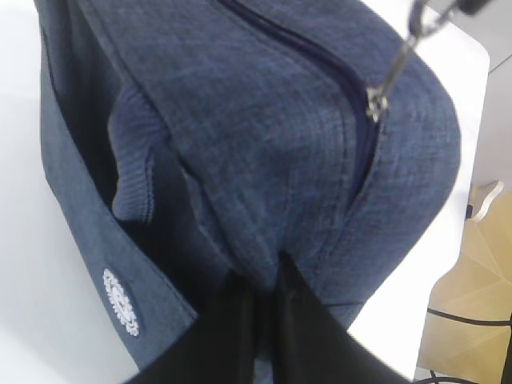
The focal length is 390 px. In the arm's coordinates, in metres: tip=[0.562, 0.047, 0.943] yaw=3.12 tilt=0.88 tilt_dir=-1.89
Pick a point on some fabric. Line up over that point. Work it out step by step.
Fabric: at (200, 143)
Where the gripper would land: (173, 333)
Gap right in the image ≈ -0.030 m, after correcting for the viewing angle (in raw pixels, the point is right of the landing spot)
Gap up in the image ≈ 0.024 m
Image right, in the arm's axes = (cos(yaw), sin(yaw)) = (cos(3.12), sin(3.12)) = (-1.000, 0.022)
Image up, in the arm's axes = (-sin(yaw), cos(yaw)) = (-0.022, -1.000)
Move = gap right * image right + gap up * image up = -0.030 * (-1.000, 0.022) + 0.024 * (-0.022, -1.000) = (0.029, -0.025) m
Target = tip + move = (0.562, 0.047) + (0.029, -0.025) = (0.591, 0.022) m
Length of the move = sqrt(0.029^2 + (-0.025)^2) = 0.038 m
Lined up before moving (within 0.02 m)? 0.038 >= 0.02, so no
